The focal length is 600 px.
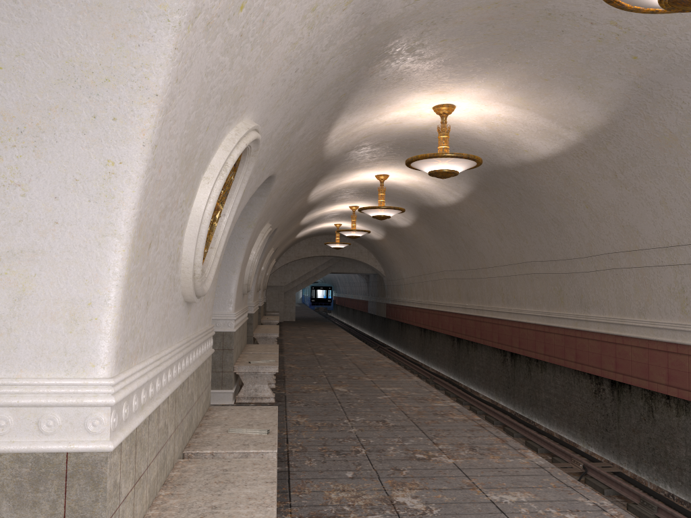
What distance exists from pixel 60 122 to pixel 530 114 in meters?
6.65

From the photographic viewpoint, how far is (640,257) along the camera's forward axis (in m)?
8.07

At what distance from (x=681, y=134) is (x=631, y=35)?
57.8 inches

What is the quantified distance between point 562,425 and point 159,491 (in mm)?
9176

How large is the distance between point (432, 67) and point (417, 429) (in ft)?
13.1

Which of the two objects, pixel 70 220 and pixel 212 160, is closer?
pixel 70 220

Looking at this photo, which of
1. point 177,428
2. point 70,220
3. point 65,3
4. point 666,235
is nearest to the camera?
point 65,3

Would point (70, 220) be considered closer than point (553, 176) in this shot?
Yes

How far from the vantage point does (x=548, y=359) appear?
36.3 feet

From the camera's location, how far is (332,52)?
4424 mm

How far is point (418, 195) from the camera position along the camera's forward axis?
14154 millimetres

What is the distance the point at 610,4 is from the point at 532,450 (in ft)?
26.5

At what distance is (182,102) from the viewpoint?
7.59ft

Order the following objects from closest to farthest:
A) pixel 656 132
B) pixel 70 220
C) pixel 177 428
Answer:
pixel 70 220 < pixel 177 428 < pixel 656 132

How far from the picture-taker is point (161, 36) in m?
1.93

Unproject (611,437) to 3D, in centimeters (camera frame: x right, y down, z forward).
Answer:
(406, 273, 914)

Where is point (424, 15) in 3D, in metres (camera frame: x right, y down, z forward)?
(0.63, -1.97, 4.83)

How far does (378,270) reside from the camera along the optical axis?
27329mm

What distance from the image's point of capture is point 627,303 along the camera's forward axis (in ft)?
28.1

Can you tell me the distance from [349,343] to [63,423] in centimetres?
1546

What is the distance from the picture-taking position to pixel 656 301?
26.0 feet

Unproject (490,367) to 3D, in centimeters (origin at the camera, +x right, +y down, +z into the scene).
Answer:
(348, 262, 1440)

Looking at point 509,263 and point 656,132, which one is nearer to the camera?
point 656,132
